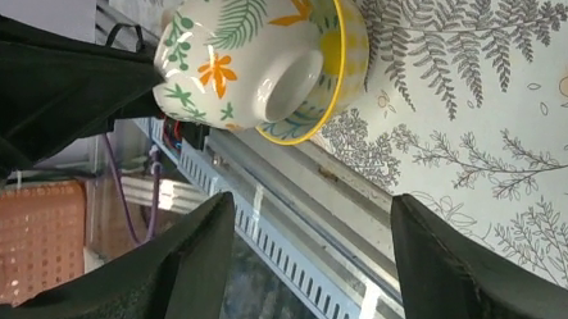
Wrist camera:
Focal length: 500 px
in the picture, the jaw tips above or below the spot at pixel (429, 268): above
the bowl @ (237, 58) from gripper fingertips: 12.9 cm
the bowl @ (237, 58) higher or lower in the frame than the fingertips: higher
